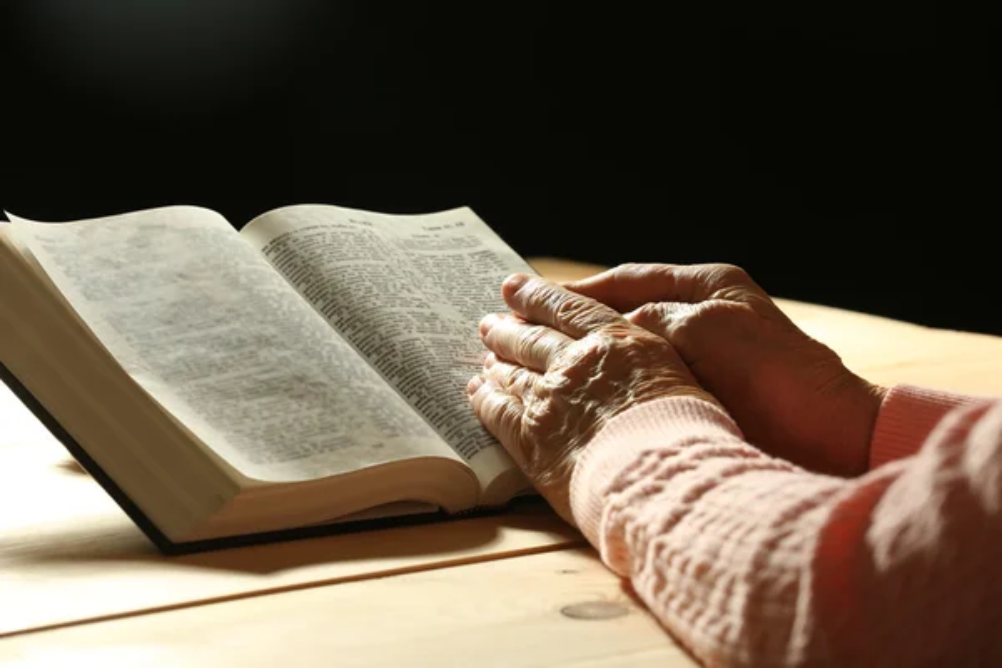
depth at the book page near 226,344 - 35.7 inches
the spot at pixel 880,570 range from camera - 26.0 inches
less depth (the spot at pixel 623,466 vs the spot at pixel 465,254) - the spot at pixel 623,466
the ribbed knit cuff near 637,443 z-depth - 31.7 inches
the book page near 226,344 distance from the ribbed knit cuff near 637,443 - 8.0 inches
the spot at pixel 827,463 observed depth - 34.7 inches
